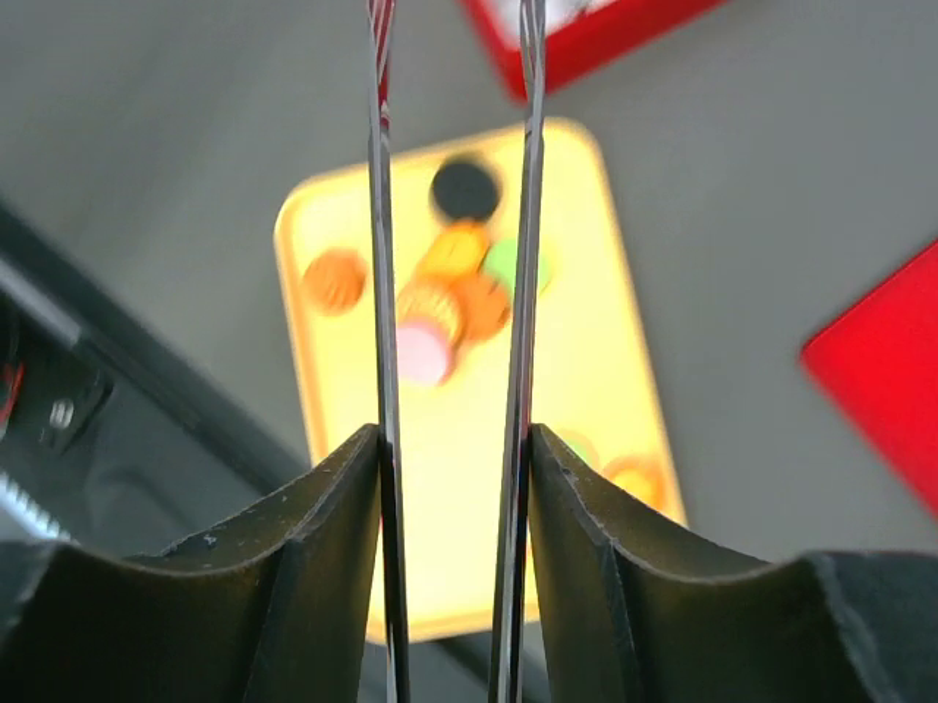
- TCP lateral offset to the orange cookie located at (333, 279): 9 centimetres to the left
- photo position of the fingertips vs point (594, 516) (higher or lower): higher
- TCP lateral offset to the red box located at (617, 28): 10 centimetres to the right
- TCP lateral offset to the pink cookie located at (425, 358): 2 centimetres to the left
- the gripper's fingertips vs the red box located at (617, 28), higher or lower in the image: lower
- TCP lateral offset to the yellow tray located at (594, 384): 8 centimetres to the right
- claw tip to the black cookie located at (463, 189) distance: 26 centimetres
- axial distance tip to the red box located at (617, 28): 30 centimetres
